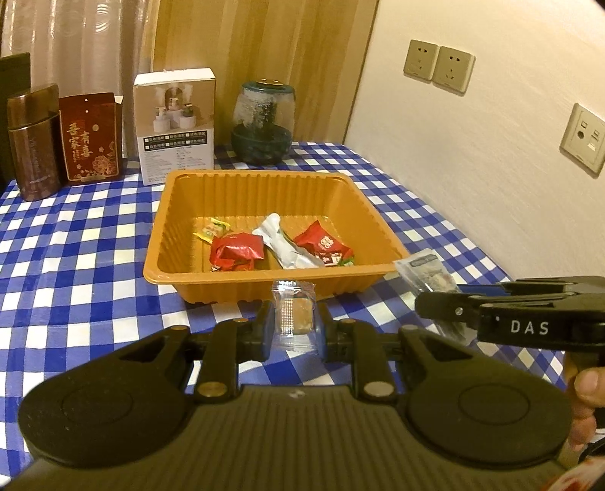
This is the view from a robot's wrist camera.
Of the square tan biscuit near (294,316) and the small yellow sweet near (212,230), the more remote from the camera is the small yellow sweet.
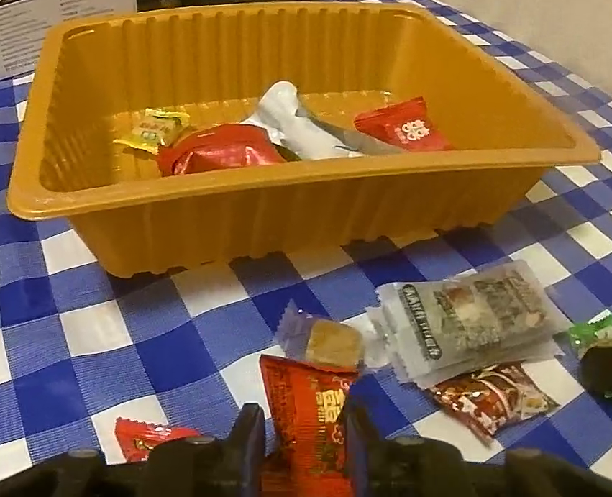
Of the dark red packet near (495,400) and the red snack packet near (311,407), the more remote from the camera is the dark red packet.
